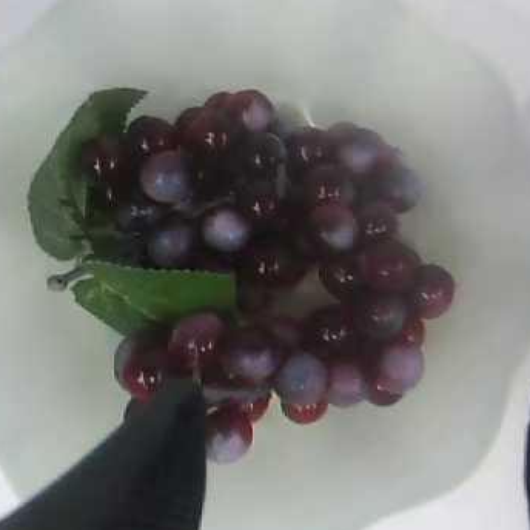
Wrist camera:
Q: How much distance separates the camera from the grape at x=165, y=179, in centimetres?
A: Roughly 25.7 cm.
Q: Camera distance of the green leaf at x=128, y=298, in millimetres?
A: Maybe 250 mm.
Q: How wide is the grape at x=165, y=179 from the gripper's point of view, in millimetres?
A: Roughly 17 mm.
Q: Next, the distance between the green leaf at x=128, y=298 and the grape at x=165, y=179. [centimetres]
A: That's roughly 4.1 cm.
